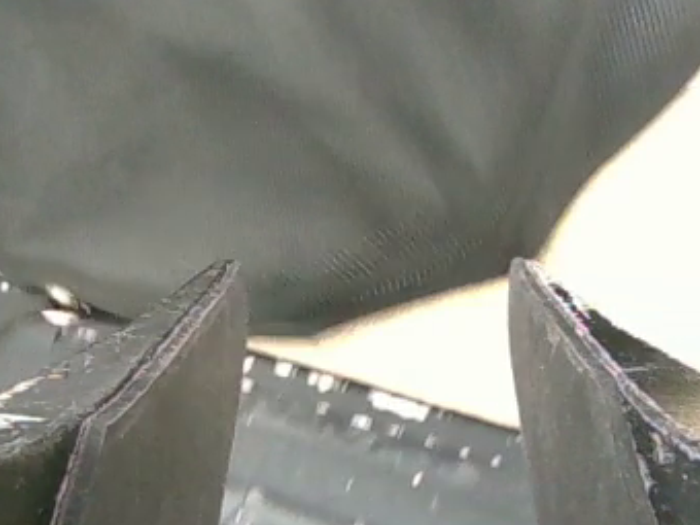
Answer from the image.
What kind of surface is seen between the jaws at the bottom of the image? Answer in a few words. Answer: A dark surface with white specks
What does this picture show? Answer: Two dark gripper jaws point toward a large piece of dark grey fabric, with a pale, bright area and a dark, scuffed surface with white specks below it.
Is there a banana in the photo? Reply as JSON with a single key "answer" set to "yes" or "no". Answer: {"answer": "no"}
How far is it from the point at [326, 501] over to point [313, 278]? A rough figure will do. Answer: 70 millimetres.
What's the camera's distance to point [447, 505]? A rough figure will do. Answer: 244 millimetres.
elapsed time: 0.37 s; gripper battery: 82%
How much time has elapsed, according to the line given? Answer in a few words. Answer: 0.37 s
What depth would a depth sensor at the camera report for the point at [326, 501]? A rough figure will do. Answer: 254 millimetres.
